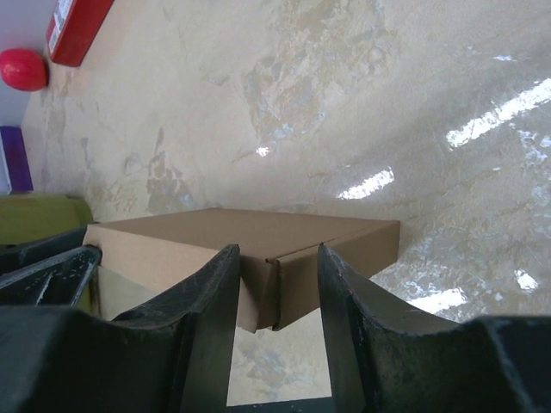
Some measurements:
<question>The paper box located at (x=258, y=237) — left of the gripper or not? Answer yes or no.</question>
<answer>Yes.</answer>
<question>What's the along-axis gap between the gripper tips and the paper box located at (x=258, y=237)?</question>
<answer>2.7 centimetres forward.</answer>
